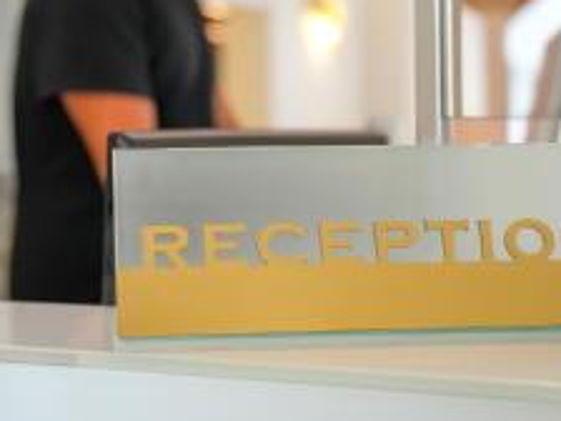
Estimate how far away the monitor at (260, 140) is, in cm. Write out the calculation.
Opposite edges: (101, 299), (387, 133)
Real size ≈ 28.5 cm
Size in pixels = √((387 - 101)² + (299 - 133)²) = 331 px
Focal length ≈ 1540 px
Distance from the camera = focal length · real size / size in pixels = 1540 · 28.5 / 331 = 132.6 cm
